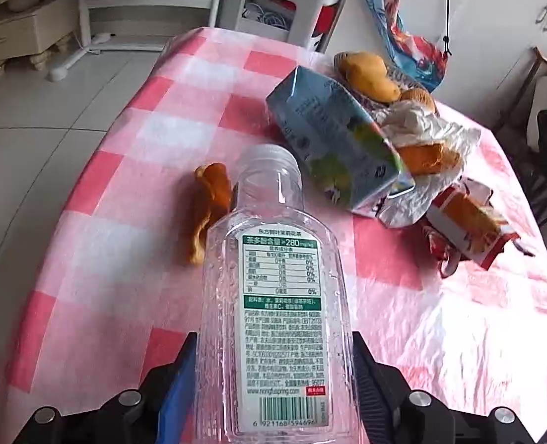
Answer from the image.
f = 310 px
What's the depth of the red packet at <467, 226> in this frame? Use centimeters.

The camera is 20.4 centimeters from the red packet at <467, 226>.

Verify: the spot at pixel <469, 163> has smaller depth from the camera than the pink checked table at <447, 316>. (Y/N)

N

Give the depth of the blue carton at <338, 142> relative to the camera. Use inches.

The depth is 8.3 inches.

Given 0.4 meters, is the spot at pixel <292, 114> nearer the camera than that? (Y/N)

Y

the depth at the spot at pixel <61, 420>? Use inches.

Roughly 2.2 inches from the viewpoint.

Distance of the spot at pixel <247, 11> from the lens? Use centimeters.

It's 96.1 centimeters away.

